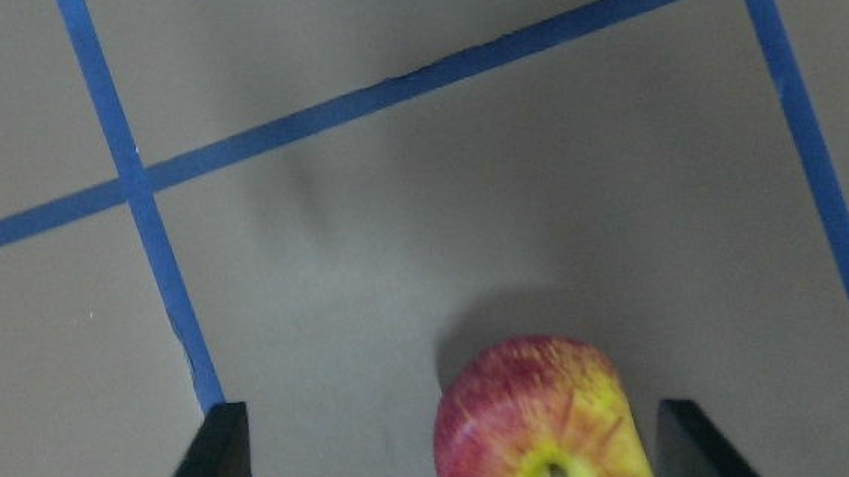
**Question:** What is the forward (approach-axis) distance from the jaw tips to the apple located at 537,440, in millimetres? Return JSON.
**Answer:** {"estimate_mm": 33}

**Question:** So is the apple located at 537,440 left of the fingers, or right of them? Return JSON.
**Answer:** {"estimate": "right"}

